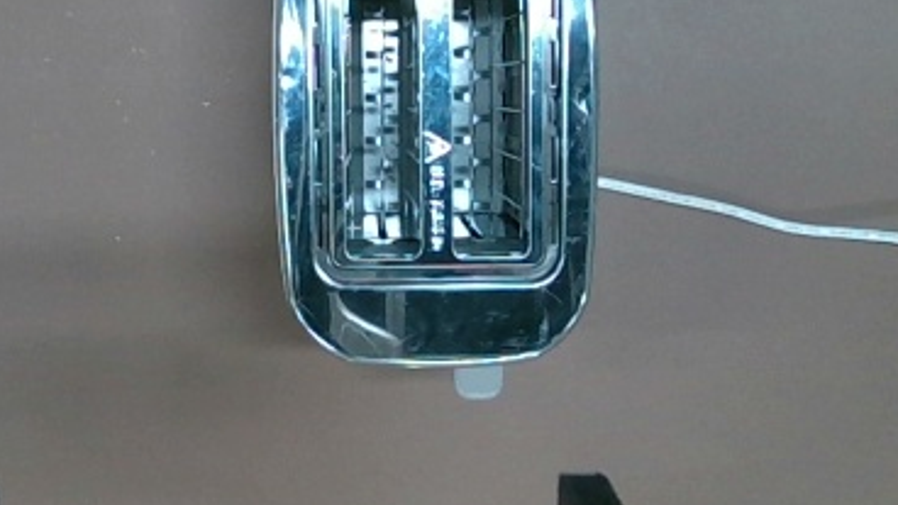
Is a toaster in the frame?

yes

